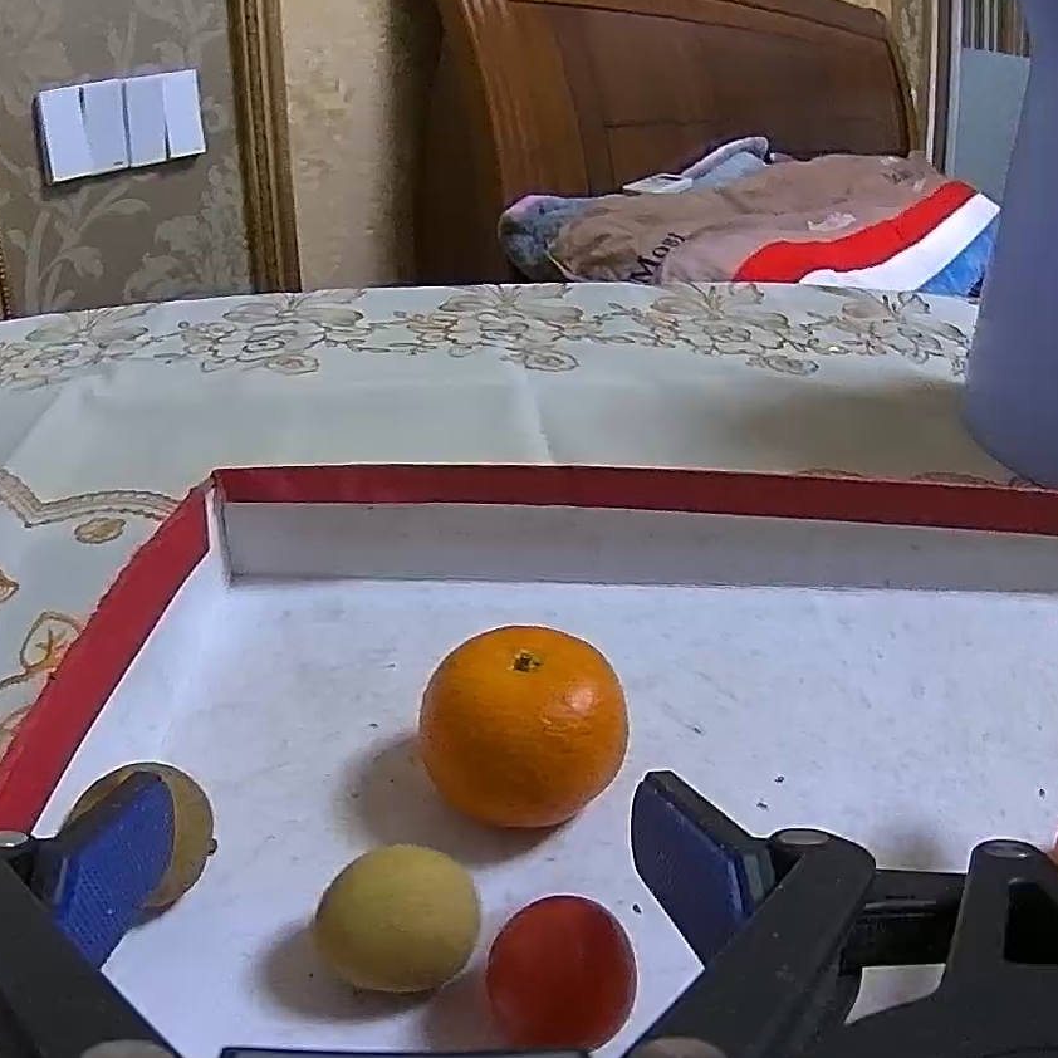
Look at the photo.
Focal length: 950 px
For this image, determine the depth of the small brown-green ball fruit at x=396, y=920. No need to be exact.
Seen from the camera, the small brown-green ball fruit at x=396, y=920 lies at a depth of 15 cm.

Planning a pinch grasp on the small brown-green ball fruit at x=396, y=920: how wide is it? No need to be exact.
The span of the small brown-green ball fruit at x=396, y=920 from edge to edge is 3 cm.

How far back from the lens is the wooden bed headboard at x=598, y=58? No need to be exact.
From the viewpoint of this photo, the wooden bed headboard at x=598, y=58 is 115 cm away.

